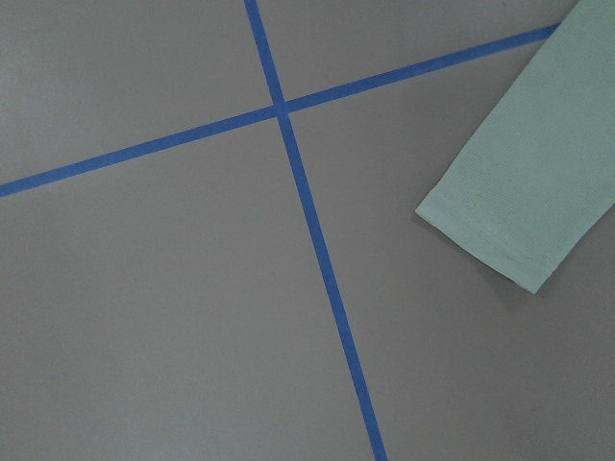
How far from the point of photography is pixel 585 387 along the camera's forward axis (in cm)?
37.4

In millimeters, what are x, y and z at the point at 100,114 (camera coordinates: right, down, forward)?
(-175, -100, 376)

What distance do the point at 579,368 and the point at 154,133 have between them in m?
0.409

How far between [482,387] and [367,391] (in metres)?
0.097

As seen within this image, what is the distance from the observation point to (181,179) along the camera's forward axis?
1.232 feet

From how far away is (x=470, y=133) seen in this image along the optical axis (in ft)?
1.230

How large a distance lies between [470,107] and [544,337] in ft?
0.667

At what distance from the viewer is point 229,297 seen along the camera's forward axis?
375mm

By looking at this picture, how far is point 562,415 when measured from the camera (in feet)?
1.228

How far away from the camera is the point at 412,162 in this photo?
1.230 feet

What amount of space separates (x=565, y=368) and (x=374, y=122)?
0.859ft

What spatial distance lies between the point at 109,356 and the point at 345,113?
0.285m

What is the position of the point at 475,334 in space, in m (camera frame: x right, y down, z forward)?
(0.140, 0.085, 0.374)

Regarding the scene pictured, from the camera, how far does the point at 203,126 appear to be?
376 millimetres

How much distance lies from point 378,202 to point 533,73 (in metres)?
0.169

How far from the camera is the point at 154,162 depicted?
376mm

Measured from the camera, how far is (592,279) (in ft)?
1.227

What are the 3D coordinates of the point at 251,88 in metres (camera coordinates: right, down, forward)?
(-0.048, -0.121, 0.375)
